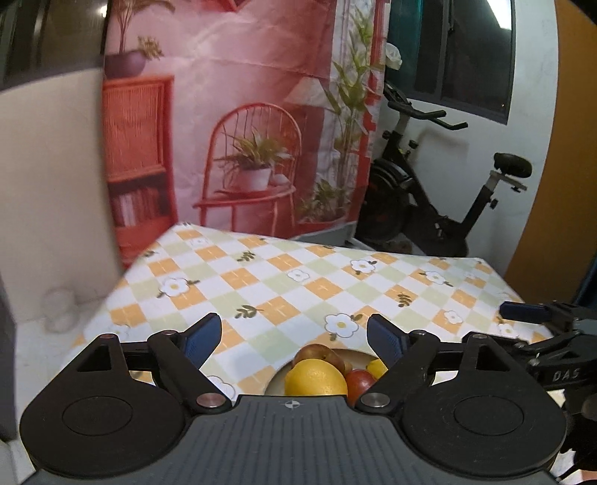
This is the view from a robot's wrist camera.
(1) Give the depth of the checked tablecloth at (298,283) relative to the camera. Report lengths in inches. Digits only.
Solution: 20.1
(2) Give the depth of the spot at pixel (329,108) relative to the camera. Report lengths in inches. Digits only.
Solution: 41.7
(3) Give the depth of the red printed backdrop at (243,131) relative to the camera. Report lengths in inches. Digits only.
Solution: 34.2
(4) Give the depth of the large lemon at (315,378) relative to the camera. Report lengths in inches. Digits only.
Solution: 9.0
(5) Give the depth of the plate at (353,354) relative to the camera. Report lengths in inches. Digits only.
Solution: 13.5
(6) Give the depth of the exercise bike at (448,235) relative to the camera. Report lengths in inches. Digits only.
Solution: 47.9
